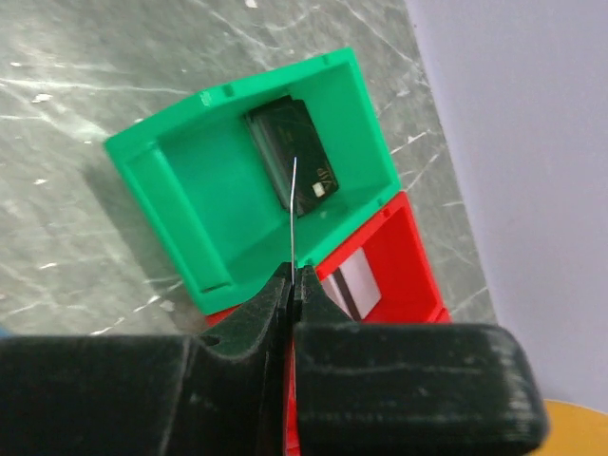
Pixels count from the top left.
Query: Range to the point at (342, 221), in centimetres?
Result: Close to 26.9 cm.
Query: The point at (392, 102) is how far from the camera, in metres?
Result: Maybe 0.455 m.
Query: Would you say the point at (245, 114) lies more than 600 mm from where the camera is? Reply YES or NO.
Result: NO
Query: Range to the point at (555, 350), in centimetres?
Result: Around 59.9 cm.
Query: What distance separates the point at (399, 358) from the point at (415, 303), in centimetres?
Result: I'd say 33.8 cm.
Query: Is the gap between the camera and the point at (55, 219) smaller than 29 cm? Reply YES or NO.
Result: YES
